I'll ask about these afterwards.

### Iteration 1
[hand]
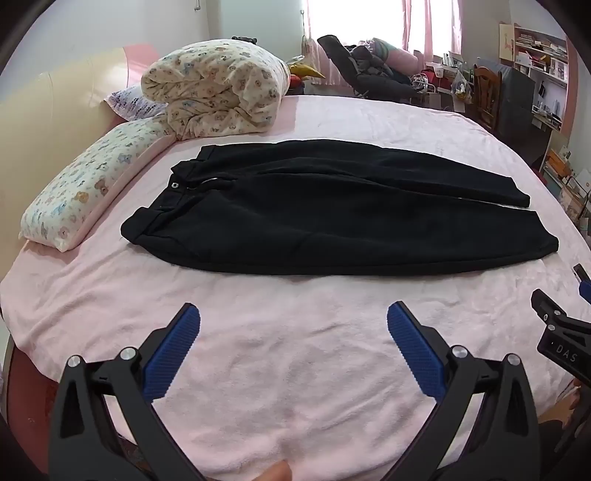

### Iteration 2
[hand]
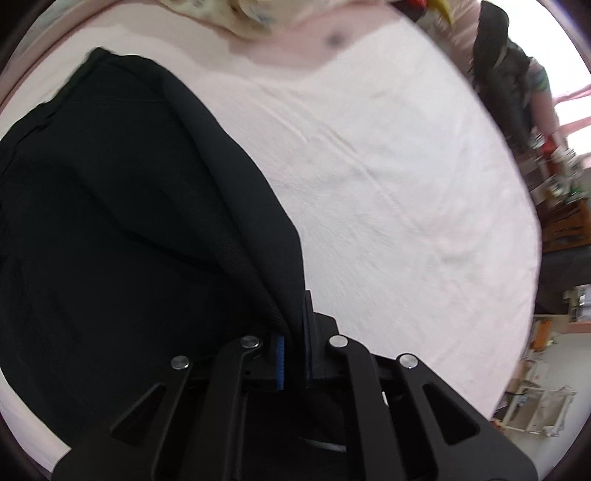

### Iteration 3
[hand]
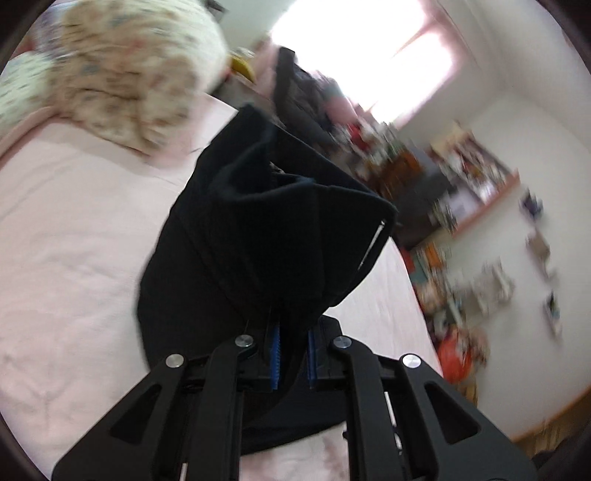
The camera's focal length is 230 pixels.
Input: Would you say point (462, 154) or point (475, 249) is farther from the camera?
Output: Point (462, 154).
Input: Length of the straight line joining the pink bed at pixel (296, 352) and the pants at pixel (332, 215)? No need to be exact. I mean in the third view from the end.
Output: 22cm.
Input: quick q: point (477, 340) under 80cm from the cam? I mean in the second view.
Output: Yes.
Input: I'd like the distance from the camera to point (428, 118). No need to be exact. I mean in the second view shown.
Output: 34cm.
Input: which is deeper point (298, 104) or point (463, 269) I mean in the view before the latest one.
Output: Point (463, 269).
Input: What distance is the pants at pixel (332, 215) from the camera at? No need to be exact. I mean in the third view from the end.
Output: 36cm.
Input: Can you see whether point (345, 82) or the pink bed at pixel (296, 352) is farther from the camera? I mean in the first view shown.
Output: Point (345, 82).
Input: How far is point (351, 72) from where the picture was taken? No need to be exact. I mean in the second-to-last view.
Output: 28cm.
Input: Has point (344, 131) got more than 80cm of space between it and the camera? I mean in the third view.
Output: Yes.
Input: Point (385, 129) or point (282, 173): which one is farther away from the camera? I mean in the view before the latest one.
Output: Point (385, 129).
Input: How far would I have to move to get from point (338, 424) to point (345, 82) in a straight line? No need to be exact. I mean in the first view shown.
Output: 252cm.
